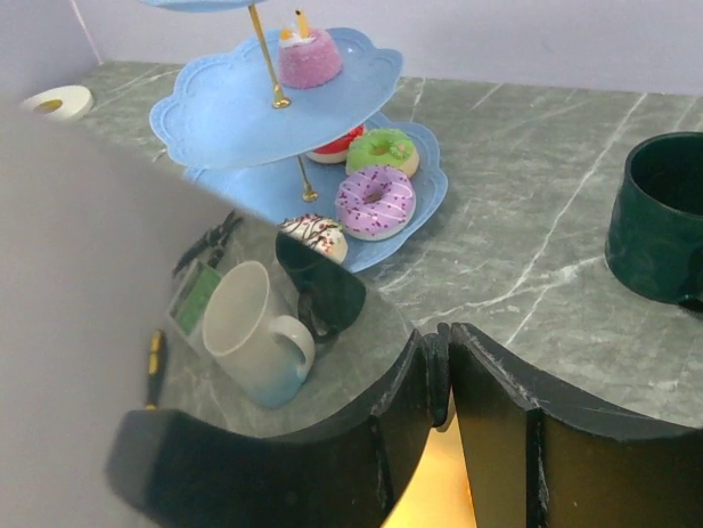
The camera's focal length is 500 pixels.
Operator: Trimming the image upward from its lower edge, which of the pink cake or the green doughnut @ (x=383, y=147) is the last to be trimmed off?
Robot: the pink cake
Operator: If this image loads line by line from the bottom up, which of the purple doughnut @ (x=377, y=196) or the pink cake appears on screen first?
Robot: the purple doughnut
